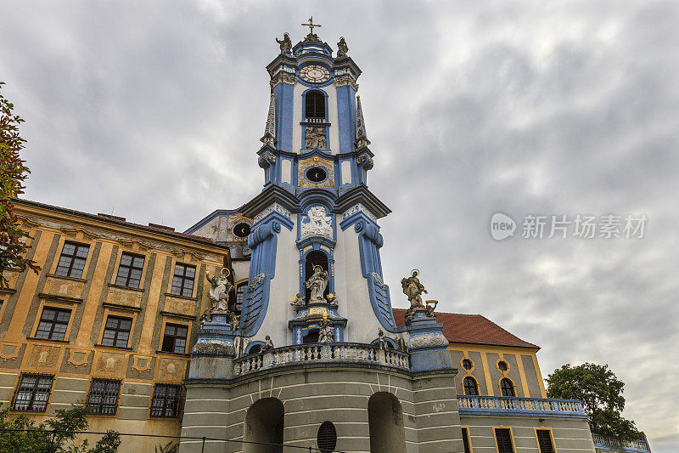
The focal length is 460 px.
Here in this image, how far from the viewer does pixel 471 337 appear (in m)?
30.8

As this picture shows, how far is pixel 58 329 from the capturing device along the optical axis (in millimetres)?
20656

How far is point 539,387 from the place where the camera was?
29.9m

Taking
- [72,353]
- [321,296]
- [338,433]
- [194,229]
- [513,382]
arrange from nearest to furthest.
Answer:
1. [338,433]
2. [72,353]
3. [321,296]
4. [513,382]
5. [194,229]

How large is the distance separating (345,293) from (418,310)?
14.3 feet

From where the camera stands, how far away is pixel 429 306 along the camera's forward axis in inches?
923

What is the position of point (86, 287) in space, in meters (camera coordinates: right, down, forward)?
(-12.08, 2.92, 21.97)

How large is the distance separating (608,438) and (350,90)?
100.0ft

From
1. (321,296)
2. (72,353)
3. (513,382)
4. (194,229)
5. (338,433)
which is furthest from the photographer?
(194,229)

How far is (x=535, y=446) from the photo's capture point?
981 inches

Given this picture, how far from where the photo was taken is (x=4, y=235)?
14500 millimetres

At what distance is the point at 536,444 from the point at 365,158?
19409 millimetres

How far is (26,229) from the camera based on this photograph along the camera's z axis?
2205cm

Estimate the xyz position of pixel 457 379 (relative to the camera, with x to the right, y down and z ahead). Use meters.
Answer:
(7.30, 9.49, 28.53)

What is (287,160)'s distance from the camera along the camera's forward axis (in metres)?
30.5

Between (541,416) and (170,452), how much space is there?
19.6m

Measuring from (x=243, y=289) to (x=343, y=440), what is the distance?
1495 centimetres

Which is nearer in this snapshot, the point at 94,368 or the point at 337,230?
the point at 94,368

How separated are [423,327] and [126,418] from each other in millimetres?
14094

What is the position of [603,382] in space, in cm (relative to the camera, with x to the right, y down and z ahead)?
(1936, 1143, 3362)

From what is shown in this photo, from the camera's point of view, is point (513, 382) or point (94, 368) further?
point (513, 382)

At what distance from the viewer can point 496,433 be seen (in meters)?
24.8

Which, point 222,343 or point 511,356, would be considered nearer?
point 222,343
